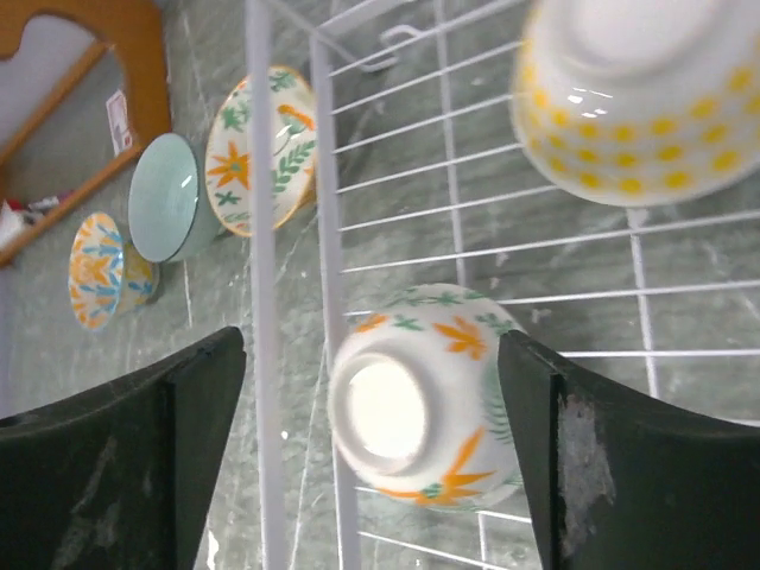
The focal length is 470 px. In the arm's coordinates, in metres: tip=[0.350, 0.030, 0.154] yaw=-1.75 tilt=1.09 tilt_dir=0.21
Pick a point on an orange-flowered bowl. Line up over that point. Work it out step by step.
Orange-flowered bowl: pixel (415, 404)
Where the gripper would land: (481, 330)
Offset right in the image ≈ -0.018 m
Offset up in the image ≈ -0.032 m
Image right, in the arm's axes = (cos(yaw), sin(yaw)) = (cos(-1.75), sin(-1.75)) = (-0.178, -0.984)
Image up, in the arm's axes = (-sin(yaw), cos(yaw)) = (0.984, -0.178)
Move = offset right × image right + offset up × image up = -0.018 × (-0.178, -0.984) + (-0.032) × (0.984, -0.178) = (-0.028, 0.023) m
Goal = tip + move = (0.350, 0.030) + (-0.028, 0.023) = (0.322, 0.053) m
Length of the move = √((-0.028)² + 0.023²) = 0.036 m
Lined up before the move (within 0.02 m)? 0.036 ≥ 0.02, so no
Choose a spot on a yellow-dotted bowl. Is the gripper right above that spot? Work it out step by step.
Yellow-dotted bowl: pixel (641, 95)
Where the gripper would land: (481, 330)
Offset right in the image ≈ 0.071 m
Offset up in the image ≈ 0.082 m
Image right, in the arm's axes = (cos(yaw), sin(yaw)) = (cos(-1.75), sin(-1.75)) = (-0.178, -0.984)
Image up, in the arm's axes = (-sin(yaw), cos(yaw)) = (0.984, -0.178)
Move = offset right × image right + offset up × image up = 0.071 × (-0.178, -0.984) + 0.082 × (0.984, -0.178) = (0.068, -0.084) m
Goal = tip + move = (0.350, 0.030) + (0.068, -0.084) = (0.418, -0.054) m
Length of the move = √(0.068² + (-0.084)²) = 0.108 m
Lined up (within 0.02 m)? 0.108 ≥ 0.02, so no
